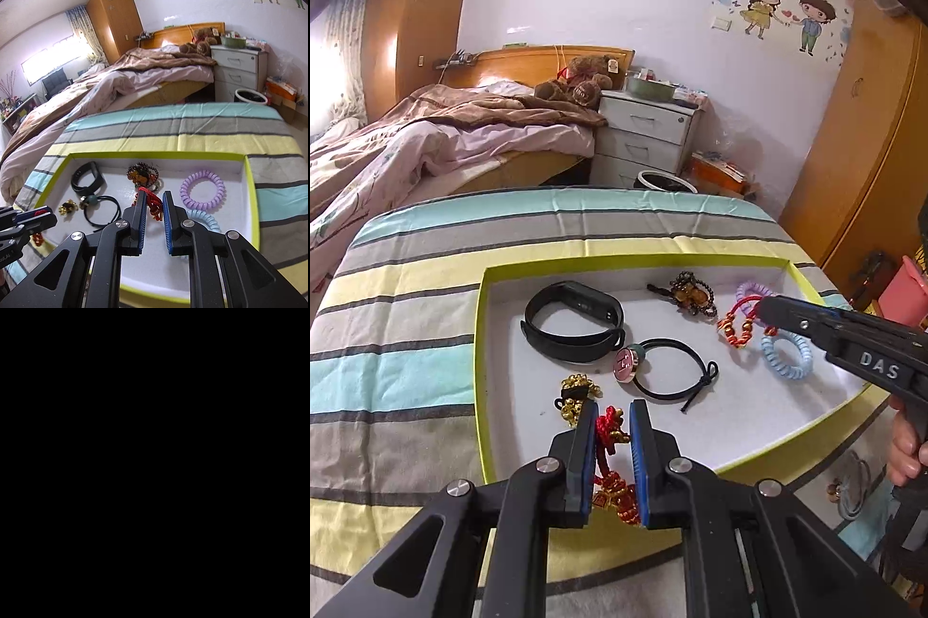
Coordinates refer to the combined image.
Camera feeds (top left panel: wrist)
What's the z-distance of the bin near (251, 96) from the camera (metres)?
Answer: 0.831 m
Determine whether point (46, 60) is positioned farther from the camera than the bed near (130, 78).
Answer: yes
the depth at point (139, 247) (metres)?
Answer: 0.063 m
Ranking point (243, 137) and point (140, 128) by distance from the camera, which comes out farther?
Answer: point (140, 128)
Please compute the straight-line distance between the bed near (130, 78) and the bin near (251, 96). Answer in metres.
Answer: 0.855 m
